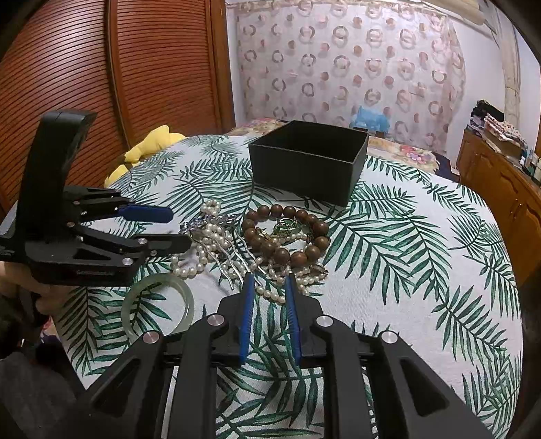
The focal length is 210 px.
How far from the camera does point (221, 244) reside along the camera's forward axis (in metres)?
0.19

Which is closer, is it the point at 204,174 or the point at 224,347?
the point at 224,347

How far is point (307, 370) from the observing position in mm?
111

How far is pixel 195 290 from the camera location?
0.537 feet

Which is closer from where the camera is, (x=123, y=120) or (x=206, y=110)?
(x=123, y=120)

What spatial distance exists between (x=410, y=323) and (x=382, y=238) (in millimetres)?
92

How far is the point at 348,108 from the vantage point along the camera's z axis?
5.797 ft

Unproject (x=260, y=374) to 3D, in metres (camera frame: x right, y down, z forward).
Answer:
(-0.007, 0.101, 0.111)

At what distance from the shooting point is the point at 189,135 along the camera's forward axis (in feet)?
3.84

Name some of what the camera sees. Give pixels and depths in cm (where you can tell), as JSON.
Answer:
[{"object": "black open box", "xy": [309, 161], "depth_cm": 21.8}, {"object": "pale green jade bangle", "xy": [157, 305]}, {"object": "brown wooden bead bracelet", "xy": [288, 237]}]

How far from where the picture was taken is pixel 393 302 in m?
0.14

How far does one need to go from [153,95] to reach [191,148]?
0.76 m

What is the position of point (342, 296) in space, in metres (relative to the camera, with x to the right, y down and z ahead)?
(0.057, 0.060, 0.151)

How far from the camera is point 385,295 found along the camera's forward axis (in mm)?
146

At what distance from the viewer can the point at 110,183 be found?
0.56 metres

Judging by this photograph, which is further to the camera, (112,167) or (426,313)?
(112,167)

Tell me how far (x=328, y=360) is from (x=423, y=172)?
0.36m

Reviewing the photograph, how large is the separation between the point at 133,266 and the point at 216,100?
147.0 cm
